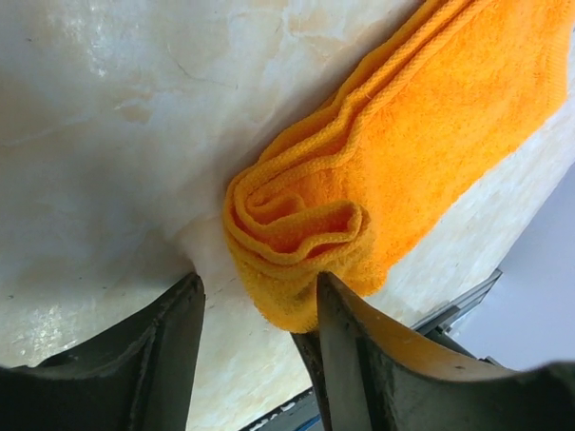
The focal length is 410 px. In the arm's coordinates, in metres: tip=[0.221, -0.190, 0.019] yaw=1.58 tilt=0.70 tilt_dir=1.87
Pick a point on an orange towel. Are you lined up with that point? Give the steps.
Orange towel: at (357, 178)
Where the gripper would land, going straight down: (256, 281)
Gap right in the image ≈ 0.043 m
Gap up in the image ≈ 0.030 m
Image right, in the arm's axes = (cos(yaw), sin(yaw)) = (cos(1.58), sin(1.58)) = (-0.009, 1.000)
Image up, in the arm's axes = (-sin(yaw), cos(yaw)) = (-1.000, -0.009)
Move = gap right × image right + gap up × image up = 0.043 × (-0.009, 1.000) + 0.030 × (-1.000, -0.009) = (-0.030, 0.043) m
Target = tip + move = (0.221, -0.190) + (-0.030, 0.043) = (0.191, -0.147) m
Length of the move = √((-0.030)² + 0.043²) = 0.052 m
Lined up (within 0.02 m)? 0.052 ≥ 0.02, so no
